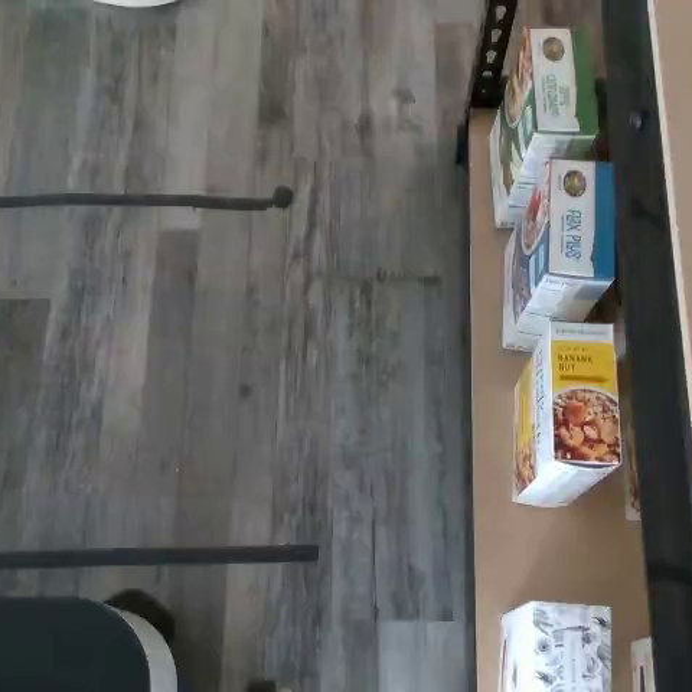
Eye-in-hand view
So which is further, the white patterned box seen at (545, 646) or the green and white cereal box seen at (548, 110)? green and white cereal box
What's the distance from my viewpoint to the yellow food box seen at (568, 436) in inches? 29.9
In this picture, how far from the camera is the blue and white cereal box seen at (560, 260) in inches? 32.2
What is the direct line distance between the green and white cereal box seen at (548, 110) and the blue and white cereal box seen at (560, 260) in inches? 6.2
